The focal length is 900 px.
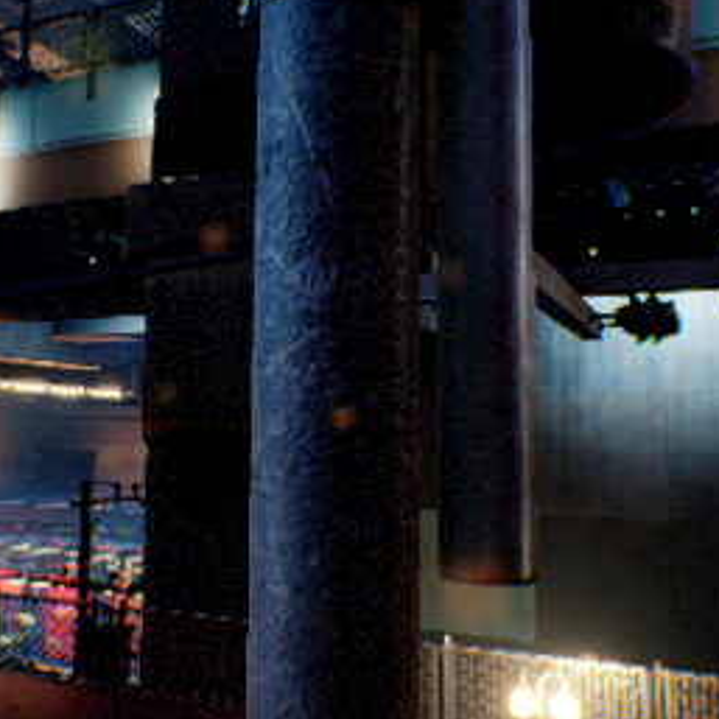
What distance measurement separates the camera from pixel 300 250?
1.03 metres

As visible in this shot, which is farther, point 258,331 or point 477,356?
point 477,356

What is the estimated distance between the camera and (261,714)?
1.01 meters

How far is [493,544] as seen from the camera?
1.12m

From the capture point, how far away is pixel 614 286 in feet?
9.32

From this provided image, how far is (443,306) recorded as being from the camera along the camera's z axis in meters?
1.18

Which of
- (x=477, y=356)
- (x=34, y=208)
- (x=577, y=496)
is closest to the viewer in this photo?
(x=477, y=356)

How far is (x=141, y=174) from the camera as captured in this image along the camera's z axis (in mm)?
16624

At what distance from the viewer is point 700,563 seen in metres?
20.9

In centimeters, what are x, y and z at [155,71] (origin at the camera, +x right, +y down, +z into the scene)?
(-393, -549, 1665)

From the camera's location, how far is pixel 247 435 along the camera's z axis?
47.7ft

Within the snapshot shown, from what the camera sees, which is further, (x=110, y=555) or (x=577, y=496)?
(x=110, y=555)

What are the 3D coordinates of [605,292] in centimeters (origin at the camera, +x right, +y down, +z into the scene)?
(75, -21, 286)

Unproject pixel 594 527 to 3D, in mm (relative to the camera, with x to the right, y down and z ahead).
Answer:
(5461, 3944, 21788)

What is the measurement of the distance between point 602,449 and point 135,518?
987 inches

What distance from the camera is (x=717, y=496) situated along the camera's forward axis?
68.6 feet

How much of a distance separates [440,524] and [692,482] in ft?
70.3

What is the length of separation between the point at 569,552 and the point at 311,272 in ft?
72.2

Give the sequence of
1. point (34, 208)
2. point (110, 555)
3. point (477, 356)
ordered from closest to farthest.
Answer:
1. point (477, 356)
2. point (34, 208)
3. point (110, 555)

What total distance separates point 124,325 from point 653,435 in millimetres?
15414

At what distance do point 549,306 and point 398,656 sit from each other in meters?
1.65

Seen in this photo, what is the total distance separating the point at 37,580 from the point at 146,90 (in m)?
15.3

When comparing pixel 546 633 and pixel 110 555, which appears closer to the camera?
pixel 546 633
